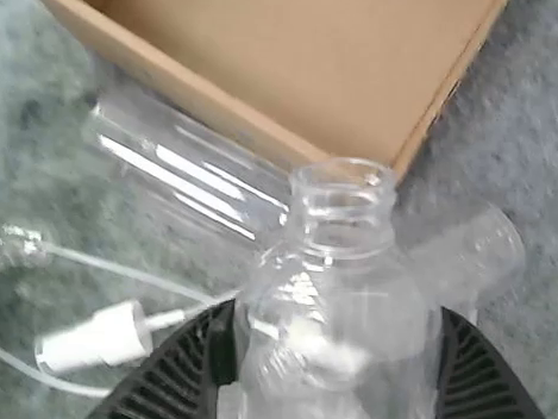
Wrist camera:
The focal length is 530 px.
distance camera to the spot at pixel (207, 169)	24.5 centimeters
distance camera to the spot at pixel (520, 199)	23.5 centimeters
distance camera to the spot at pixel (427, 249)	23.2 centimeters
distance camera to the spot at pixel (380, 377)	11.1 centimeters
